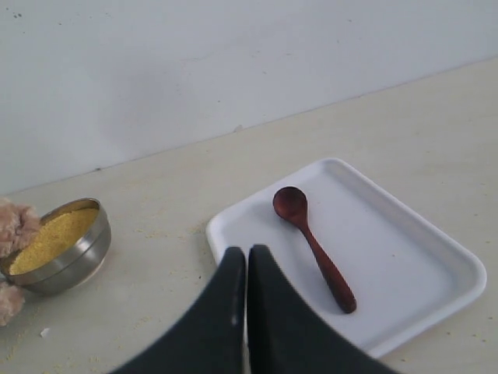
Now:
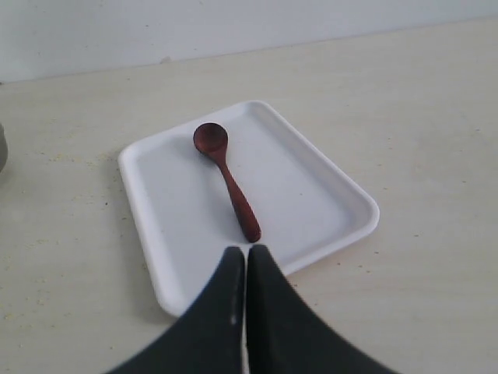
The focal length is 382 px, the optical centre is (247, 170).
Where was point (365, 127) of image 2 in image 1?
[452, 174]
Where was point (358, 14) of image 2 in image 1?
[424, 57]
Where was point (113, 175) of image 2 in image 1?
[203, 248]
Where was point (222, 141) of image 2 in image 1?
[302, 204]
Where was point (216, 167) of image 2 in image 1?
[299, 231]
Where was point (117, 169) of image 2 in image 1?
[206, 241]
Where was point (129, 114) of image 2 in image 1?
[211, 185]
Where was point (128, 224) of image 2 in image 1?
hidden
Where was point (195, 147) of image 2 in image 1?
[276, 213]
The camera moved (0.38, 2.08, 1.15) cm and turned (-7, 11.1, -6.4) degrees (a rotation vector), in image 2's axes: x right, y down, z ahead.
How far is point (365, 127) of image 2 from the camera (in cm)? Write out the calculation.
In image 1: (452, 174)
Lens distortion: small
Without the rotation = (452, 174) rotated by (7, -11.1, 6.4) degrees = (366, 146)
Shift in y = 146 - 127 = 19 px
Pixels from centre = 146 - 170 = -24 px
Depth = (focal length · move down - pixels from centre · move ahead) / shift = (382 · 2.08 - (-24) · 1.15) / 19 = (794.56 - (-27.6)) / 19 = 822.16 / 19 = 43.3 cm
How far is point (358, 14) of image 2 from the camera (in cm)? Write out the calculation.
In image 1: (424, 57)
Lens distortion: small
Without the rotation = (424, 57) rotated by (7, -11.1, 6.4) degrees = (359, 30)
Shift in y = 30 - 14 = 16 px
Pixels from centre = 30 - 170 = -140 px
Depth = (focal length · move down - pixels from centre · move ahead) / shift = (382 · 2.08 - (-140) · 1.15) / 16 = (794.56 - (-161)) / 16 = 955.56 / 16 = 59.7 cm
